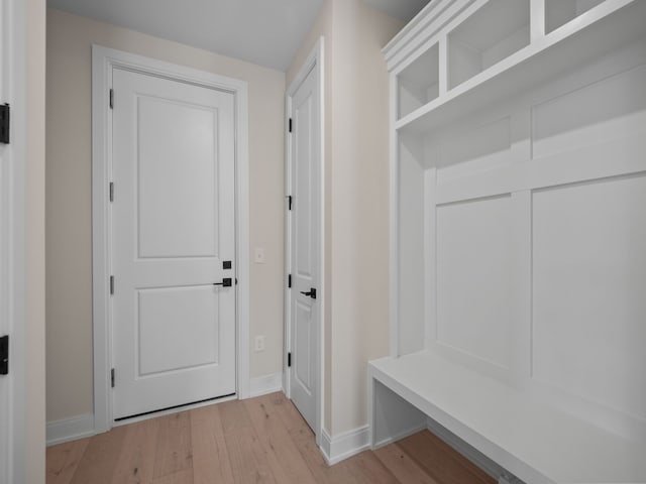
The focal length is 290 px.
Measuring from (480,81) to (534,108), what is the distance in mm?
291

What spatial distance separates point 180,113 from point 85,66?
1.81 feet

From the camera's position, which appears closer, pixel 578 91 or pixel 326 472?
pixel 578 91

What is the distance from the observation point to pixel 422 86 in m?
1.79

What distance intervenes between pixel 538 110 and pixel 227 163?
1.88 meters

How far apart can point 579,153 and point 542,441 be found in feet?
3.49

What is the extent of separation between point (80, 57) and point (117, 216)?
975mm

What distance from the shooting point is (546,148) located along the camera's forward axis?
4.03ft

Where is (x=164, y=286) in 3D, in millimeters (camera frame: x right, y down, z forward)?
(-1101, 311, 1993)

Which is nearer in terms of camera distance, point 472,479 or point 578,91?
point 578,91

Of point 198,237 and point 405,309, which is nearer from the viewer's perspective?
point 405,309

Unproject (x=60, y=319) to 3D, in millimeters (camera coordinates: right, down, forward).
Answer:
(-1559, 458, 1706)

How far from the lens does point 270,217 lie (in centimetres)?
228

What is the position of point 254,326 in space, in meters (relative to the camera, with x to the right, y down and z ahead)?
(-0.53, 0.65, 2.23)

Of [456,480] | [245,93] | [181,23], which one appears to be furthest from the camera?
[245,93]

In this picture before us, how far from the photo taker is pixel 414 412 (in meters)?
1.79

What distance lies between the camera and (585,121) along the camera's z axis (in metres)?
1.11

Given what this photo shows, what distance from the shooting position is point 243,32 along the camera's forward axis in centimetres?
191

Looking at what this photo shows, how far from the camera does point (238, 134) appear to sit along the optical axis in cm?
217

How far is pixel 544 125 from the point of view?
4.05ft

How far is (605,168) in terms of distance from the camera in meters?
1.05

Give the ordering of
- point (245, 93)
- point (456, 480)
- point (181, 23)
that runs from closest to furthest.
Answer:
point (456, 480) → point (181, 23) → point (245, 93)

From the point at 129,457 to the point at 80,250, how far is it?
1222 millimetres
